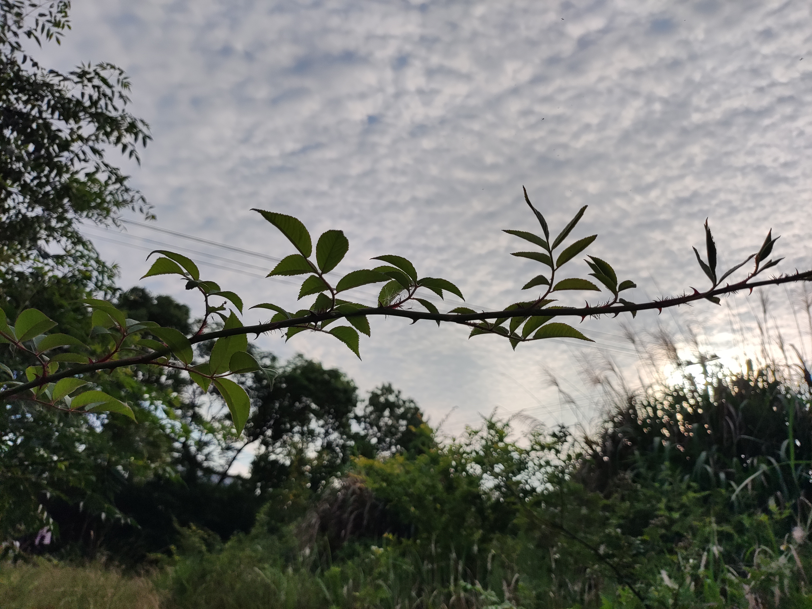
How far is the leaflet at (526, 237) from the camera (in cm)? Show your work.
Edge pixels: (502, 229), (548, 249)
Physical span ~ 3.6 cm
Span in the image = sqrt((548 - 502)**2 + (249 - 229)**2) = 50 px
Focal length ~ 590 px
Depth = focal length * physical span / span in the image = 590 * 3.6 / 50 = 42.5 cm
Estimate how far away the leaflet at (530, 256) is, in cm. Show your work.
Edge pixels: (510, 253), (552, 266)
Physical span ~ 3.2 cm
Span in the image = sqrt((552 - 510)**2 + (266 - 253)**2) = 44 px
Depth = focal length * physical span / span in the image = 590 * 3.2 / 44 = 42.9 cm
